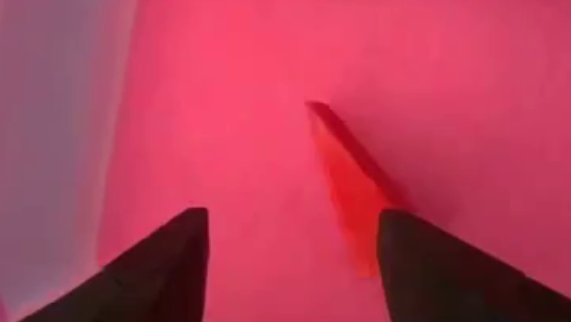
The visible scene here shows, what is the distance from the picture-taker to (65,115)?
0.205 m

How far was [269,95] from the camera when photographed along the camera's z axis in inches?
8.24

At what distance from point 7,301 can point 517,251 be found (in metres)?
0.188

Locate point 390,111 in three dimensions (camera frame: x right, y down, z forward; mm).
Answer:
(38, -18, 197)

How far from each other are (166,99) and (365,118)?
0.280 ft

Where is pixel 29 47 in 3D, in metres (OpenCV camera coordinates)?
(-0.094, -0.041, 0.180)

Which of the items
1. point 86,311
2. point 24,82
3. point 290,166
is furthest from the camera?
point 290,166

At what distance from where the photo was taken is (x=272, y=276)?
0.213 metres

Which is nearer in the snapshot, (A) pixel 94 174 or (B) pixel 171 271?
(B) pixel 171 271

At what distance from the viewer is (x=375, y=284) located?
20.2 cm

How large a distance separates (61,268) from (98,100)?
2.96 inches

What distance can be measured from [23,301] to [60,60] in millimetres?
98

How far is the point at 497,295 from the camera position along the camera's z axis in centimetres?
7.2

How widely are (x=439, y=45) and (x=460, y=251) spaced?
4.75 inches

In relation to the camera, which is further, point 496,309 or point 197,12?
point 197,12

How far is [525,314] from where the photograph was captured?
0.067 metres

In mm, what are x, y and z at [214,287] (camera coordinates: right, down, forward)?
(-31, 53, 220)

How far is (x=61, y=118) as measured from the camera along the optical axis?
20.3 cm

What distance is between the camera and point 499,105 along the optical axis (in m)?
0.187

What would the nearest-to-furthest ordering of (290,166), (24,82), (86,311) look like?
(86,311) → (24,82) → (290,166)

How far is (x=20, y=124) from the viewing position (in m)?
0.183

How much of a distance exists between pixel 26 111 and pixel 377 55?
13.3 cm

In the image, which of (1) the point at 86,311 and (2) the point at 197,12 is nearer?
(1) the point at 86,311
